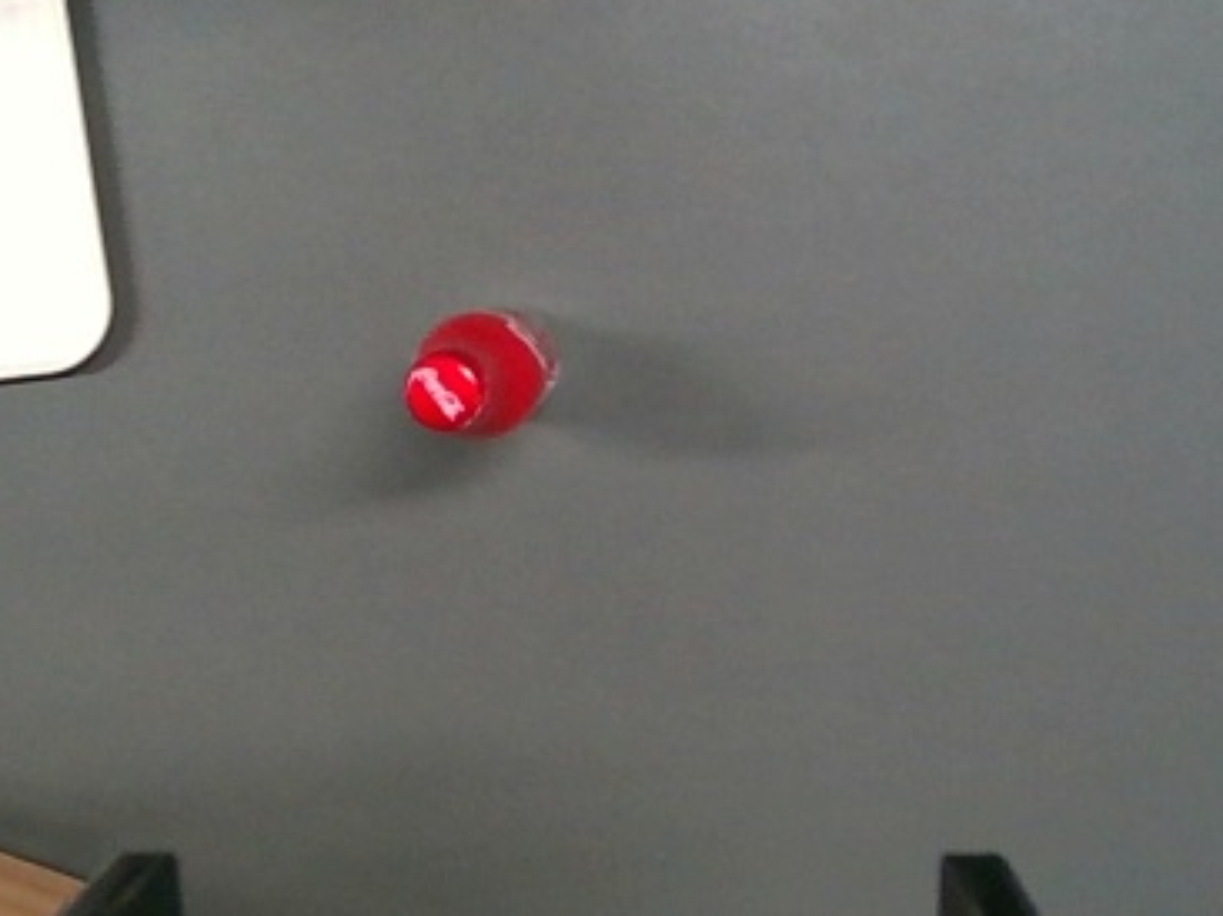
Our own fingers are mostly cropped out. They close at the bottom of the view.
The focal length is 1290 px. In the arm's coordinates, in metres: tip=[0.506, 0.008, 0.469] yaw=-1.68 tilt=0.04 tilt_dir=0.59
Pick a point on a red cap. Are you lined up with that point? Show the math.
Red cap: pixel (446, 386)
Where the gripper would land: (635, 446)
Error right in the image ~ -0.063 m
Error up in the image ~ 0.041 m
Image right, in the arm's axes = (cos(yaw), sin(yaw)) = (cos(-1.68), sin(-1.68)) = (-0.109, -0.994)
Image up, in the arm's axes = (-sin(yaw), cos(yaw)) = (0.994, -0.109)
Move = error right * image right + error up * image up = -0.063 * (-0.109, -0.994) + 0.041 * (0.994, -0.109) = (0.048, 0.058) m
Target = tip + move = (0.506, 0.008) + (0.048, 0.058) = (0.554, 0.066) m
Distance to move = sqrt(0.048**2 + 0.058**2) = 0.075 m
Lined up (within 0.02 m)? 0.075 >= 0.02, so no
